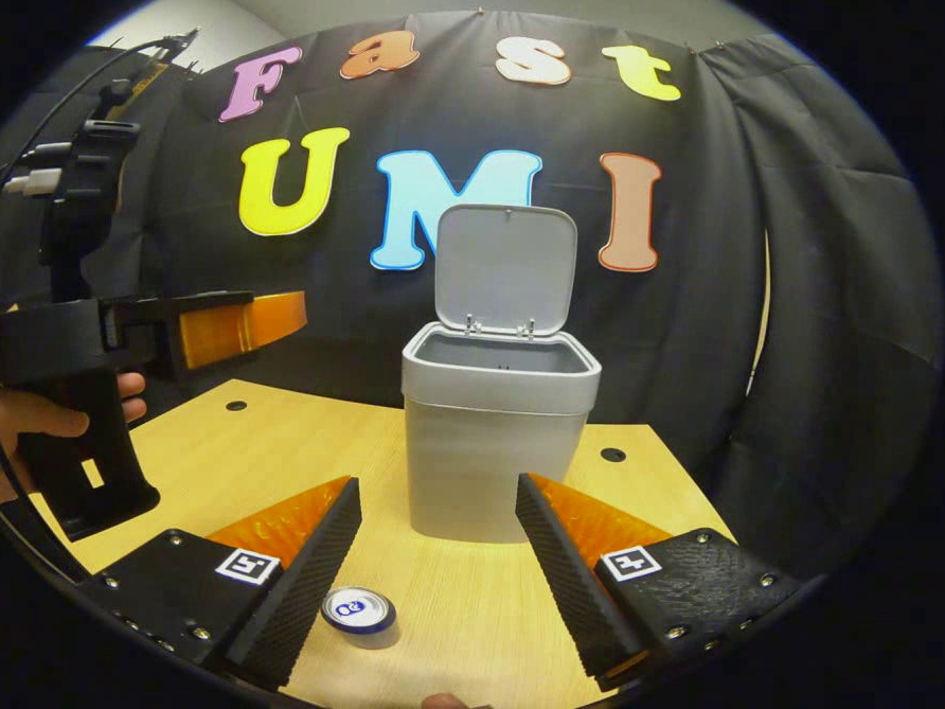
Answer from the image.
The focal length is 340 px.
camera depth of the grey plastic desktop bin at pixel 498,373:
274mm
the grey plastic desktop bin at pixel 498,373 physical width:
178mm
